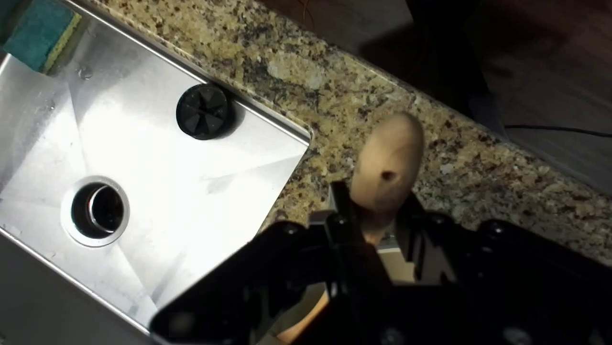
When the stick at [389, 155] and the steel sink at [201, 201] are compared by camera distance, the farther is the steel sink.
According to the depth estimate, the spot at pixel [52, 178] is 56.5 cm from the camera.
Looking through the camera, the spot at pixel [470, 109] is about 106.7 cm away.
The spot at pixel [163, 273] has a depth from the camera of 54.4 cm.
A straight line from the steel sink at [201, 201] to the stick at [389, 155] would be 45.9 cm long.
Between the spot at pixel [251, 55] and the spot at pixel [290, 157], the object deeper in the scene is the spot at pixel [290, 157].
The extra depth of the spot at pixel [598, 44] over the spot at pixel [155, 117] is 56.9 cm.
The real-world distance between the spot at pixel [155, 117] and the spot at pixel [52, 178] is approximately 19.7 cm.
